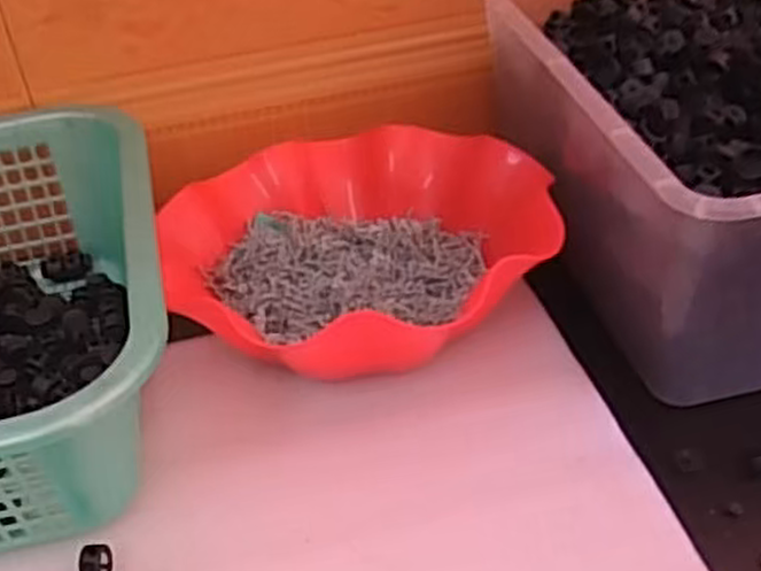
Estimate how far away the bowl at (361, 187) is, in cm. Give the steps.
Edge pixels: (163, 287), (564, 220)
Actual span ≈ 23.2 cm
Apparent span = √((564 - 163)² + (287 - 220)²) = 407 px
Focal length ≈ 900 px
Depth = focal length × actual span / apparent span = 900 × 23.2 / 407 = 51.3 cm
